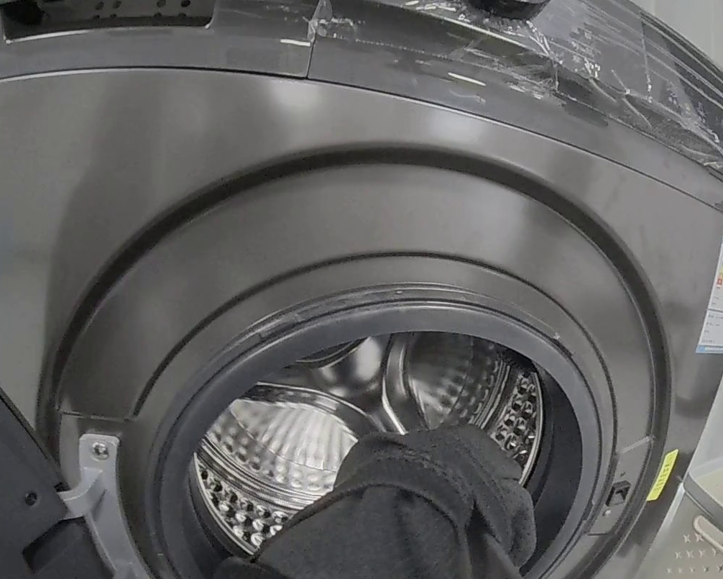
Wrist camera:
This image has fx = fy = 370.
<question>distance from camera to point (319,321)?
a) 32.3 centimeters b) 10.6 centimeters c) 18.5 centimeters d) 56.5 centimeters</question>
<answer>c)</answer>
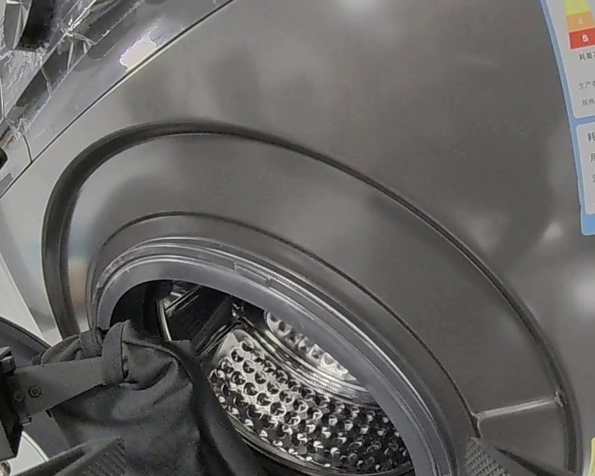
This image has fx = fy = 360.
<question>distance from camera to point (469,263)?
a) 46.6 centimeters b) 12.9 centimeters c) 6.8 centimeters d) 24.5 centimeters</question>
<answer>b)</answer>
